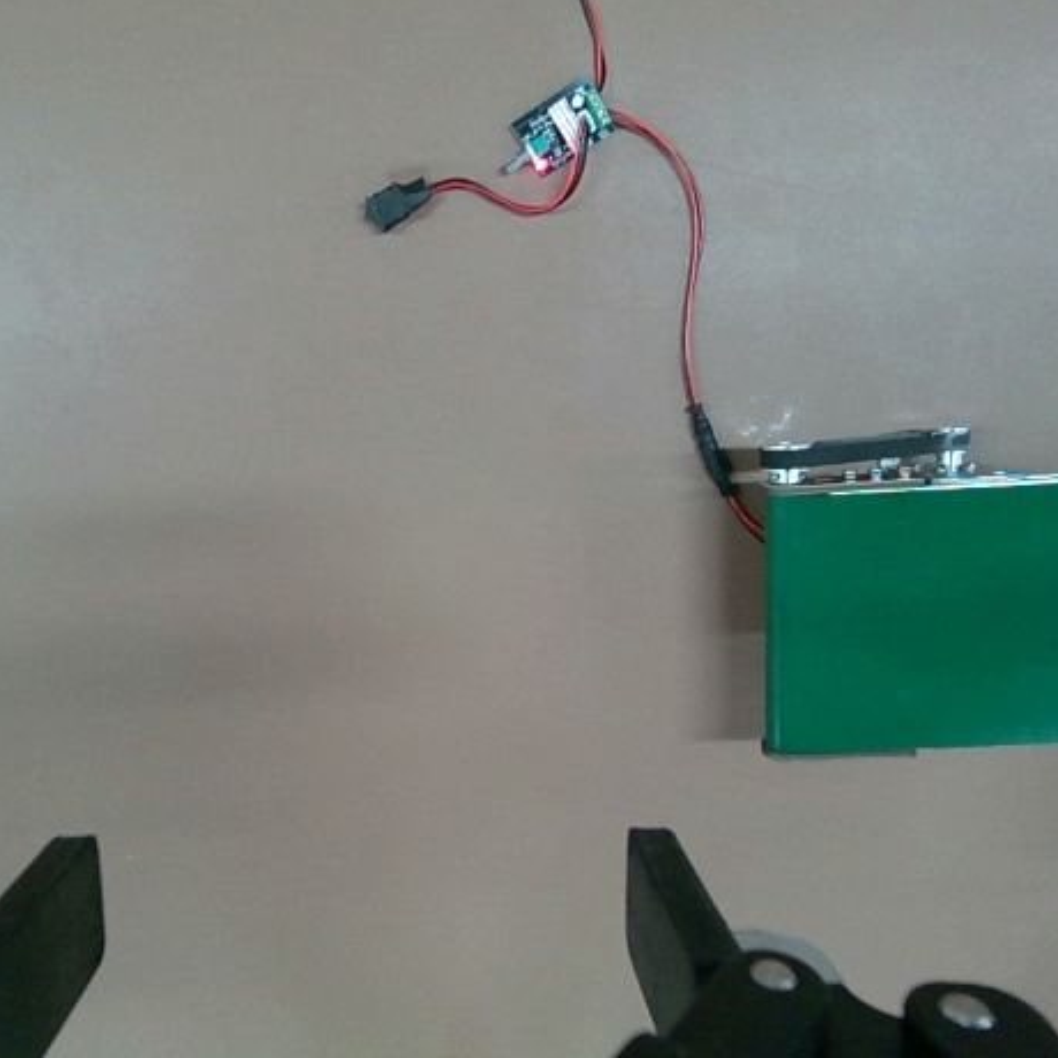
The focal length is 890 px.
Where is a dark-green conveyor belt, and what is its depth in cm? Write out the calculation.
Position in the image: (957, 612)
Opposite edges: (955, 480), (964, 746)
Size in pixels = √((964 - 955)² + (746 - 480)²) = 266 px
True size ≈ 14.9 cm
Depth = focal length × true size / size in pixels = 890 × 14.9 / 266 = 49.9 cm
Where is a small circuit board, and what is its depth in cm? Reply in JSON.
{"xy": [557, 125], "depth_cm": 50.6}
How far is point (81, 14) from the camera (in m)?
0.519
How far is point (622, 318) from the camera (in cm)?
53.2
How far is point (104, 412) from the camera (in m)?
0.562
